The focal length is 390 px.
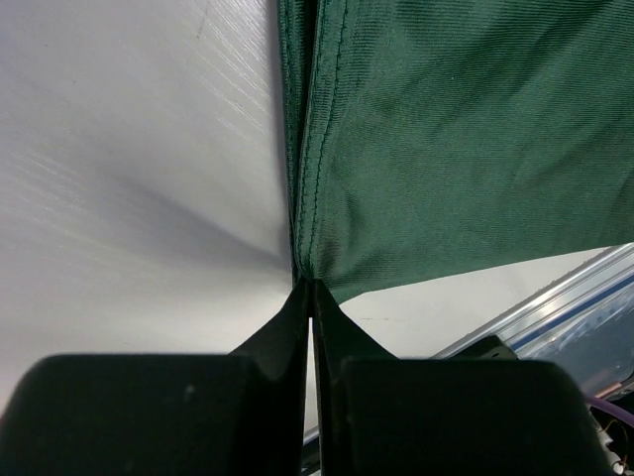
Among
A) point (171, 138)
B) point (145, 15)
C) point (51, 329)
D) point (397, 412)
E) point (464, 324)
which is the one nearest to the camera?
point (397, 412)

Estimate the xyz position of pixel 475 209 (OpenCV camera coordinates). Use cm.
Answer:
(6.6, -1.3, 16.4)

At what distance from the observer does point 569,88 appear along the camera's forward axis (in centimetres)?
13.6

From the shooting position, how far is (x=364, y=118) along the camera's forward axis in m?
0.117

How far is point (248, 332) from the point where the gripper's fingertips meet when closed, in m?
0.045

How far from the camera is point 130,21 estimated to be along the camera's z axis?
79mm

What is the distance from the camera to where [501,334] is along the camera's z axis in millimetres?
285

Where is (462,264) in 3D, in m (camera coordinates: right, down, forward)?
(0.070, 0.012, 0.190)

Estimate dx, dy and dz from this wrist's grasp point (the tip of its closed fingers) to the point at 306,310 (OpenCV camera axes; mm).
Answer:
(0, 2, -38)

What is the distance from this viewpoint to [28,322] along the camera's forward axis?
129 mm

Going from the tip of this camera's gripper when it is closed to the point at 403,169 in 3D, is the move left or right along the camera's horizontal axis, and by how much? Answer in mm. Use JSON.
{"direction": "right", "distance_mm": 33}

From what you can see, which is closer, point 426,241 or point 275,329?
point 275,329

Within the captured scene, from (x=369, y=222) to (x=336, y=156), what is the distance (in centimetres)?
3.5

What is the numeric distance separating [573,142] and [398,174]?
80 millimetres

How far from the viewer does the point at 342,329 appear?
3.75 inches

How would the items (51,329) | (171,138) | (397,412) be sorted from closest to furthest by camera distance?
1. (397,412)
2. (171,138)
3. (51,329)

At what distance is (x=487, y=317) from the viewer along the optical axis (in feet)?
0.833

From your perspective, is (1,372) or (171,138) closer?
(171,138)

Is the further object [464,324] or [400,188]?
[464,324]

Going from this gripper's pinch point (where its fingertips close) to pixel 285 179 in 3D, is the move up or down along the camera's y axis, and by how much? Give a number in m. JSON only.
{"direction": "up", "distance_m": 0.037}

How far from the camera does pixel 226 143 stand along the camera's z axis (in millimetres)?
105

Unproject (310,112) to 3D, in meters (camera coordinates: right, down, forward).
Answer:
(-0.002, -0.035, 0.106)

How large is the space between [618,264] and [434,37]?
0.798ft

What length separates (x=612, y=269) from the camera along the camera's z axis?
263 millimetres

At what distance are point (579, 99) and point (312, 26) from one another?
10.9 centimetres

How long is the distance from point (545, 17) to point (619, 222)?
0.148 m

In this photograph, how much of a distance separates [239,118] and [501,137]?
0.097 metres
